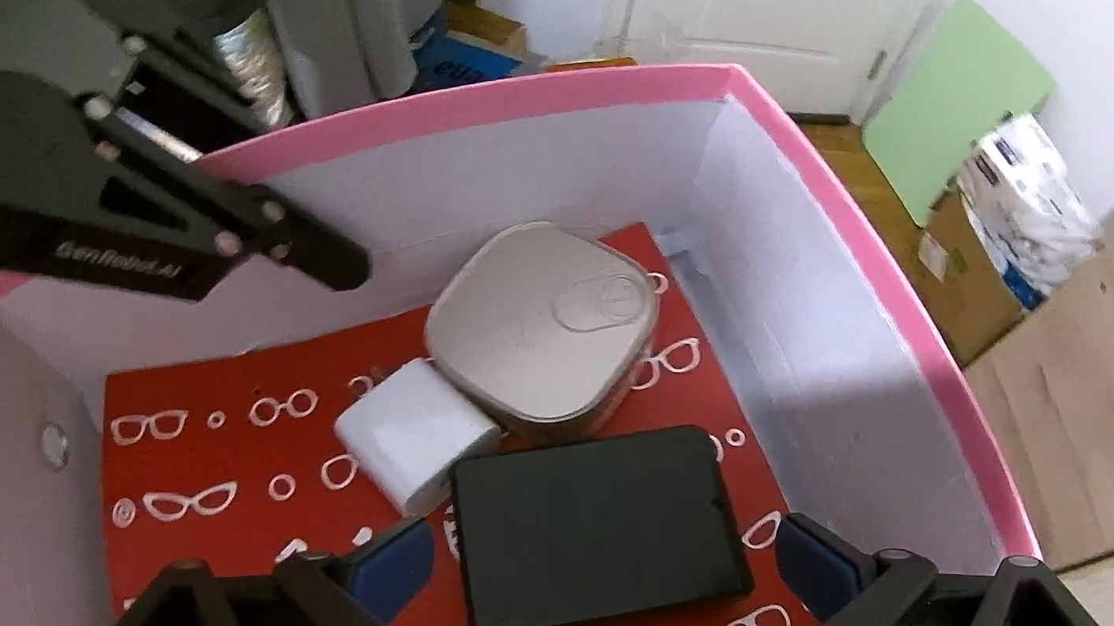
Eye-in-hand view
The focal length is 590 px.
Prompt: 0.02 meters: is the white charger at (412, 427) wider than that? (Y/N)
Response: Y.

